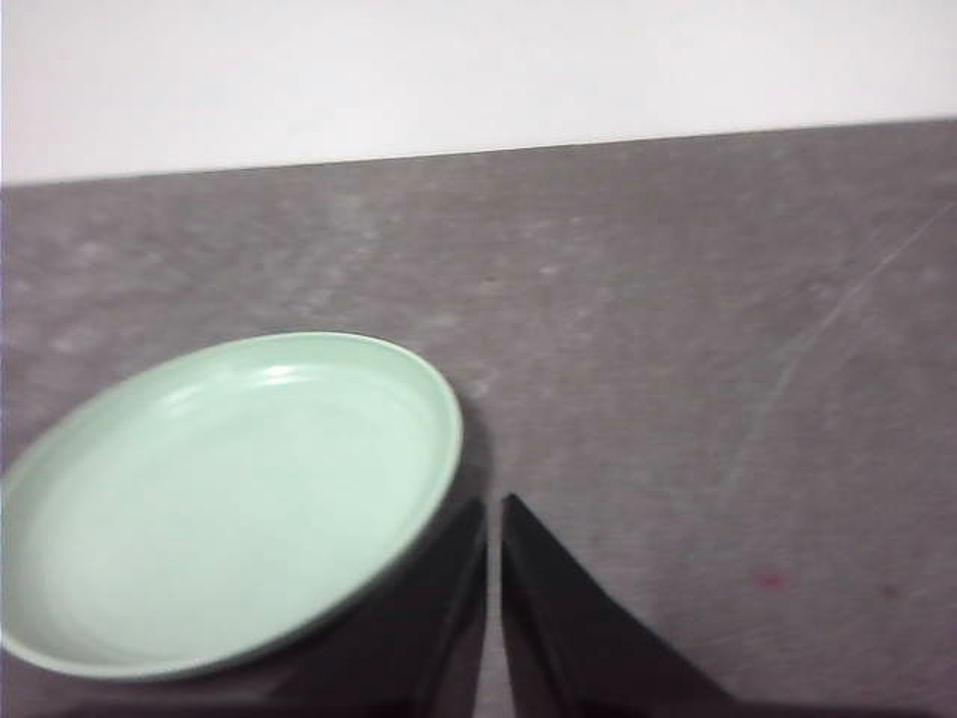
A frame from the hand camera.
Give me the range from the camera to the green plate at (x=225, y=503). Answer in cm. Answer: 30.5 centimetres
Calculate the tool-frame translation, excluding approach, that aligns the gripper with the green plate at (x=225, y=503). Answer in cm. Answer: Left by 12.0 centimetres, then down by 10.0 centimetres
